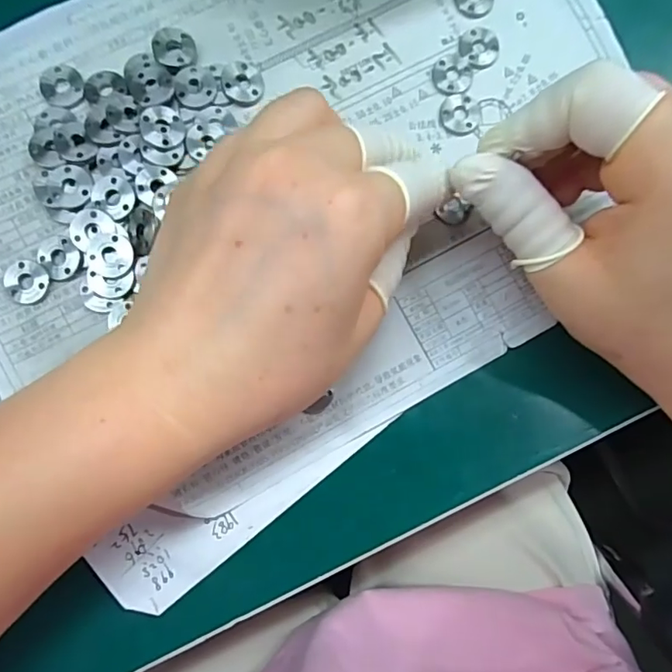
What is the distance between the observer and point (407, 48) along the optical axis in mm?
240

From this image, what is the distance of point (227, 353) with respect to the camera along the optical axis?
0.143m

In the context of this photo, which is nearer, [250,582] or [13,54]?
[250,582]

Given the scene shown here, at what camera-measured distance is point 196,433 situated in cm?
14.2

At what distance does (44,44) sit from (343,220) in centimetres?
16.7

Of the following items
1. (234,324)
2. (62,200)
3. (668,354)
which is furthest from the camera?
(62,200)

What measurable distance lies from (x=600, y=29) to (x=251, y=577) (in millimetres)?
273

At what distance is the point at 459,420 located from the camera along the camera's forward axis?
21.3cm

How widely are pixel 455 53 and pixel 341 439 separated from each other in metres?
0.170

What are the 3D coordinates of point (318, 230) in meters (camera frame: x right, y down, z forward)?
(-0.005, -0.026, 0.140)

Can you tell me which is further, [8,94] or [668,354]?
[8,94]

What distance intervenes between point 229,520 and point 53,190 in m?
0.144

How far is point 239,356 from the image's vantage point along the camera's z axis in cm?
14.4

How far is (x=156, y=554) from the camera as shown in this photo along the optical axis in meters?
0.188

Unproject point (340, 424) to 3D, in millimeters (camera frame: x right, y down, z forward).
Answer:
(2, 37, 206)

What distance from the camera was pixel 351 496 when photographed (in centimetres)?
20.1

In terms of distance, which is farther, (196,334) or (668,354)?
(668,354)

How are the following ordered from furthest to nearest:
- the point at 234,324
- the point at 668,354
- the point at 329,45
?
the point at 329,45
the point at 668,354
the point at 234,324

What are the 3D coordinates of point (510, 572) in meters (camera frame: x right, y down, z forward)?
(0.135, 0.185, 0.385)

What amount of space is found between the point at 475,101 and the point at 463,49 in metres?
0.024

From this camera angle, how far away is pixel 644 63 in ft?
0.815

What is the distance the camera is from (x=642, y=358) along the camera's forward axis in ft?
0.606

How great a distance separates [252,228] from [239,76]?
4.53 inches
